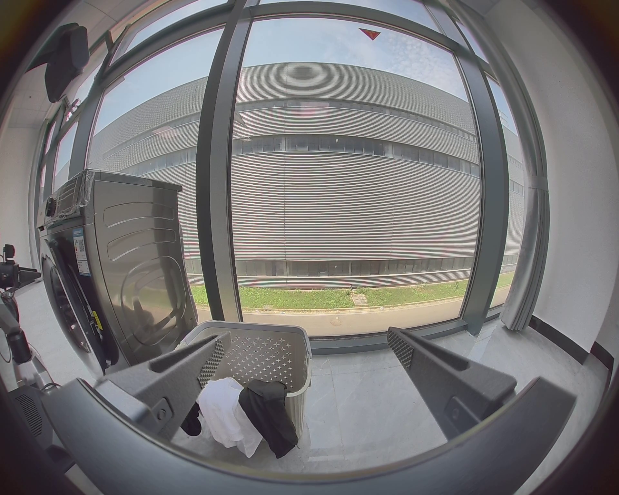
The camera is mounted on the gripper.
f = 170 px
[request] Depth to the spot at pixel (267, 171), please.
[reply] 69.3 cm
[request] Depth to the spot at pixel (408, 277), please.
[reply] 81.5 cm
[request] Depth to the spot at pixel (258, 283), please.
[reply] 79.5 cm
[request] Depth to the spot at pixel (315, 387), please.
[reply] 56.0 cm
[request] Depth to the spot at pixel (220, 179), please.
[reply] 61.7 cm
